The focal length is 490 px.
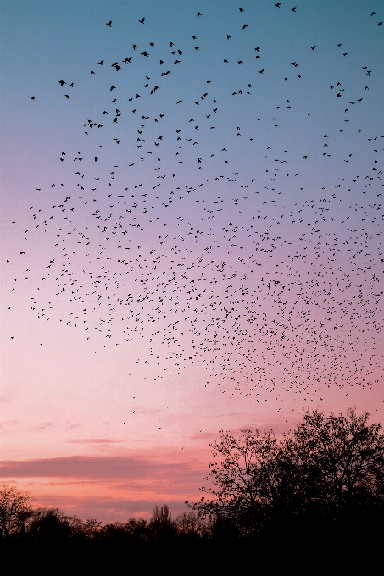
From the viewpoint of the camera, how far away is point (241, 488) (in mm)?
46062

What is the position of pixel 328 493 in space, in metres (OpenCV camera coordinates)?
(12.00, 18.07, 43.34)

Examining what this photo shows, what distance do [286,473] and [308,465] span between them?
82.1 inches

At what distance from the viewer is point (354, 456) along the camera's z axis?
45.1m

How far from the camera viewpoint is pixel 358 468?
145 feet

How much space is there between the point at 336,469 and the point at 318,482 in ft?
7.10

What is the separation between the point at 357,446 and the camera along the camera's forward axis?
45.2 metres

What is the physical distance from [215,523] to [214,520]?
1.48 m

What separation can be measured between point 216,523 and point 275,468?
763 centimetres

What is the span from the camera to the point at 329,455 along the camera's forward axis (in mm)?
44938

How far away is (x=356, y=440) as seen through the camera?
149ft

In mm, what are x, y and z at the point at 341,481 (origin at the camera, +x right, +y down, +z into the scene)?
(13288, 17252, 43906)

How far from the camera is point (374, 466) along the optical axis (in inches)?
1741

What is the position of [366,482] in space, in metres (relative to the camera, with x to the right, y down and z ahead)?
(15.62, 17.40, 44.09)

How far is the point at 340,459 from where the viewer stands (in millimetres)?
45000

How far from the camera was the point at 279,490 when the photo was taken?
146ft
